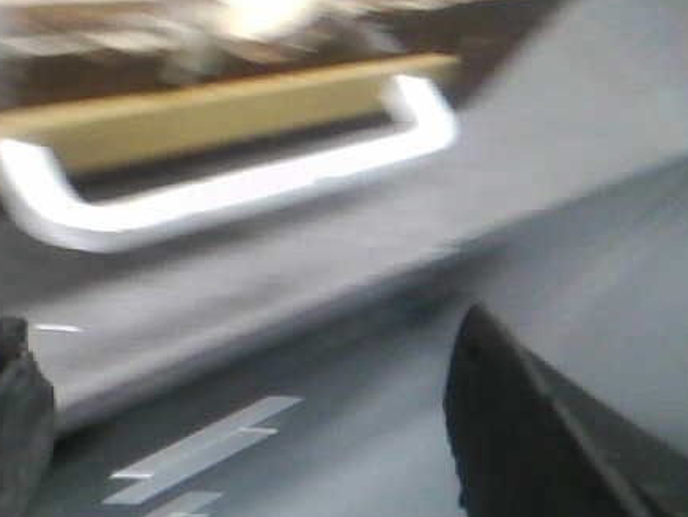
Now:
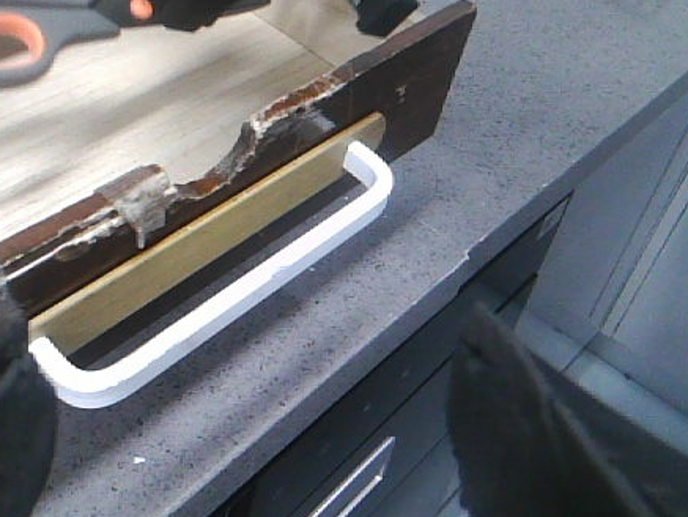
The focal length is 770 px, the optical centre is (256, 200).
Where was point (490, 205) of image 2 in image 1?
[476, 205]
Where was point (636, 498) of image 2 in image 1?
on the gripper
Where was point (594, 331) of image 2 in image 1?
hidden
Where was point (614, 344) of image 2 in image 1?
hidden
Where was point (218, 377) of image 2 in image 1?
[161, 274]
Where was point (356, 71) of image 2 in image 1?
out of view
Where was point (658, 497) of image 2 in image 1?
on the gripper
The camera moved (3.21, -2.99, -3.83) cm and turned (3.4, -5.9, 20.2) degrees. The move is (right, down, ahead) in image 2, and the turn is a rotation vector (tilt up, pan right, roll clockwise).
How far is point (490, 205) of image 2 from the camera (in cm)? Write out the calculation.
Same point in image 1: (476, 205)
Lens distortion: small
With the camera's turn undone = (476, 205) rotated by (-3.4, 5.9, -20.2) degrees = (559, 158)
Disparity in x = 559 - 490 = 69 px
Pixels from centre = 559 - 256 = 303 px
Depth = (focal length * move right - pixels from centre * move ahead) / disparity = (770 * 3.21 - 303 * (-3.83)) / 69 = (2471.7 - (-1160.49)) / 69 = 3632.19 / 69 = 52.6 cm
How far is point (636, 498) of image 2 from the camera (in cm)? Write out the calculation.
Same point in image 1: it moves with the camera, so can't triangulate
Estimated depth ≈ 7.5 cm
